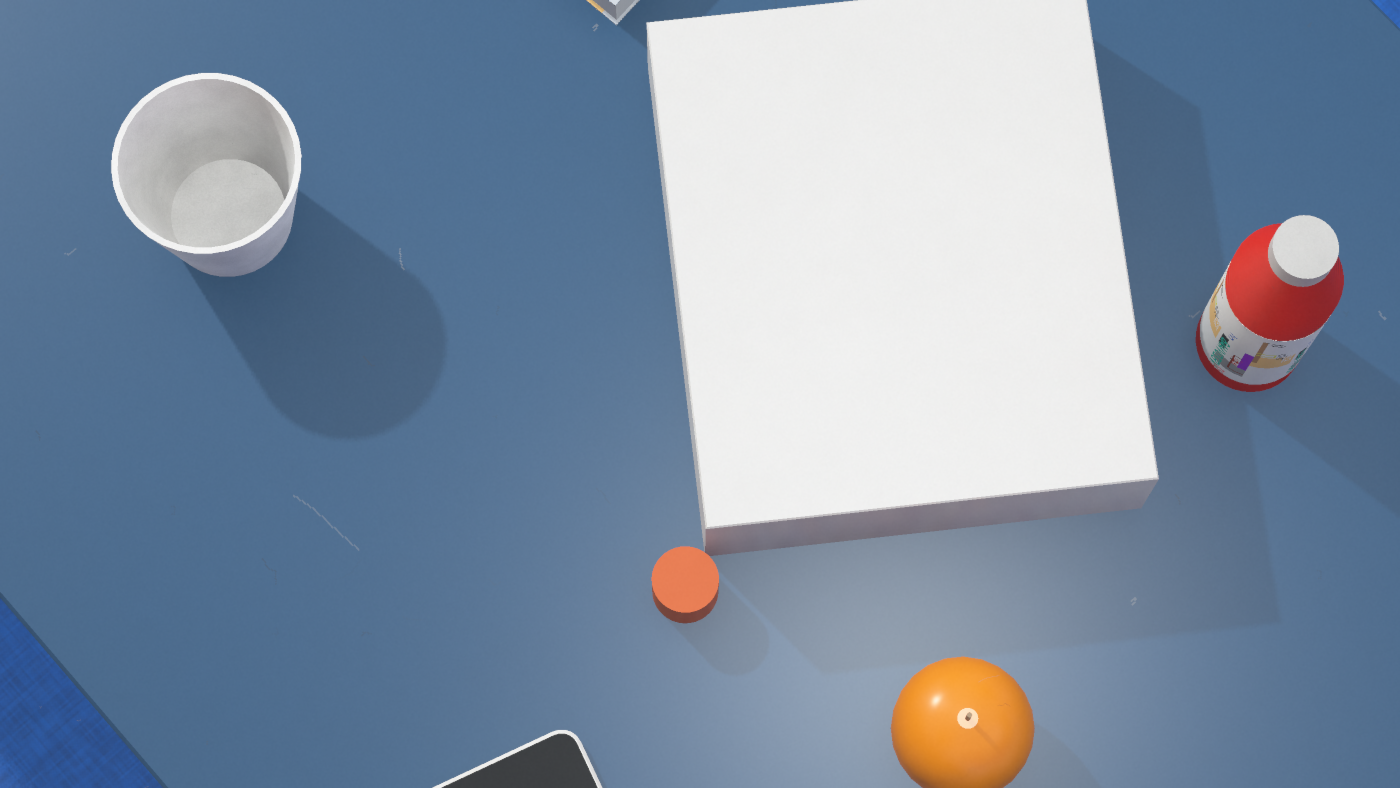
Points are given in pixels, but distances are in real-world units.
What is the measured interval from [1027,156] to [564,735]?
1.173 ft

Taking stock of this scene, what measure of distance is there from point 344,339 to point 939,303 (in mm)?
298

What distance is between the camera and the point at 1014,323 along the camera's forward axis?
1.637m

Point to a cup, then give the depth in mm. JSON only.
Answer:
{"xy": [210, 172], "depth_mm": 1719}

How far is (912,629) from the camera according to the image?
65.65 inches

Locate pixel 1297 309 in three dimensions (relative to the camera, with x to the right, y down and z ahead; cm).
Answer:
(27.5, -3.9, 157.5)

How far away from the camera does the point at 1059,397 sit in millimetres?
1628

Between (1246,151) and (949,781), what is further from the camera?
(1246,151)

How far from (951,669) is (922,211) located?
0.222 m

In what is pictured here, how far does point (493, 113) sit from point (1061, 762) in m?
0.431

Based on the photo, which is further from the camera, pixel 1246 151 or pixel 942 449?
pixel 1246 151

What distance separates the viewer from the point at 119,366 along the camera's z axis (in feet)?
5.572

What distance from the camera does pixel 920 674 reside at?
5.307 ft

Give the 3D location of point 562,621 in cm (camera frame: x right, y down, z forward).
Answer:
(-6.7, 11.1, 166.8)

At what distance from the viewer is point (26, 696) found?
2528 millimetres

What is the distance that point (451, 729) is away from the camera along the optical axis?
1.654 metres

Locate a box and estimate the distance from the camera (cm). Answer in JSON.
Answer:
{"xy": [897, 270], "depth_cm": 164.4}

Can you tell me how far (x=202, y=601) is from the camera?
5.477ft
